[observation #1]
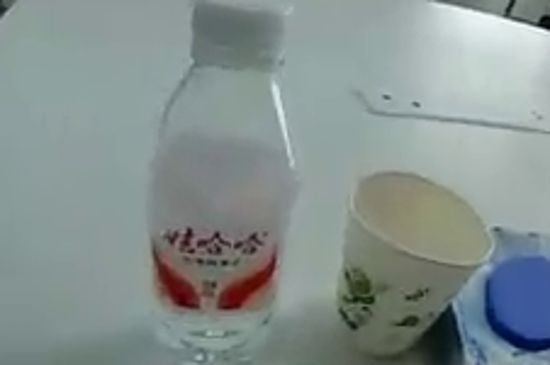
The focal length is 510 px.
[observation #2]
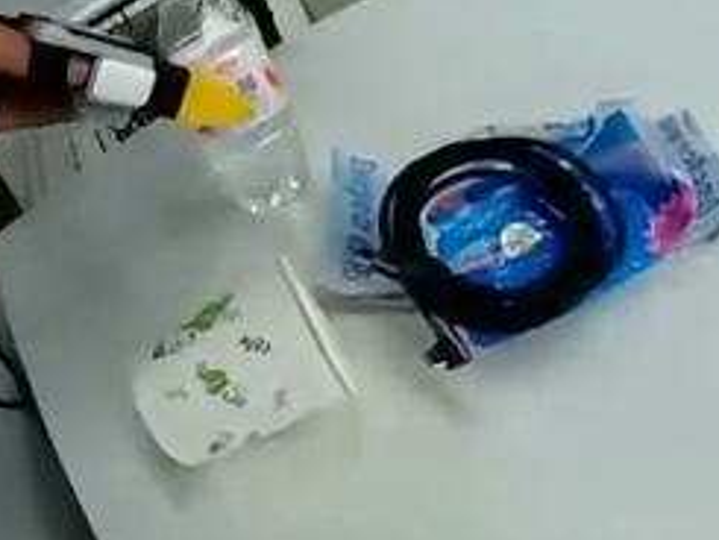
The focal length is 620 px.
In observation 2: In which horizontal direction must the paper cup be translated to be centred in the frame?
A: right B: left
A
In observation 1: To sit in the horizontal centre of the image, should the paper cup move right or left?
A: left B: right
A
